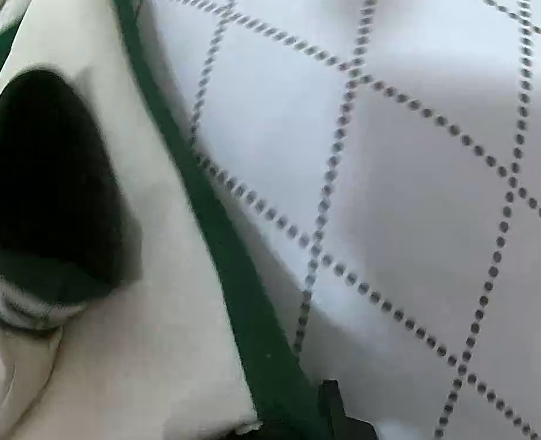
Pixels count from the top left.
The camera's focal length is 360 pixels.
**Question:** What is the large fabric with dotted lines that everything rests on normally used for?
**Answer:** Covering a bed or other surface

**Question:** Estimate the camera's range to the point near (x=68, y=371). (in cm) Digits only.
**Answer:** 9.0

**Question:** How far into the scene is the spot at pixel (x=219, y=415), counting from the camera in cm? Digits only.
**Answer:** 8.1

**Question:** What's the distance to the spot at pixel (x=524, y=406) from the camera position in cm? Digits only.
**Answer:** 7.6

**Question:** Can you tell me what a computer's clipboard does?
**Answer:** It temporarily holds copied or cut data so that it can be pasted elsewhere.

**Question:** Range to the spot at pixel (x=354, y=397) in cm? Digits only.
**Answer:** 9.7

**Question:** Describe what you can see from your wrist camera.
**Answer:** A cream piece of fabric with dark green trim lies on the left, with a dark, rounded area on it. It rests on a white surface crossed by dotted grey lines. Something black shows at the bottom edge of the view.

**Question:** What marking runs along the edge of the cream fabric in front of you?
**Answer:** A dark green border

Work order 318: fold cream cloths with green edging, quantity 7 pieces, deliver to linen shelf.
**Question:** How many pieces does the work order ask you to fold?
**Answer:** 7 pieces

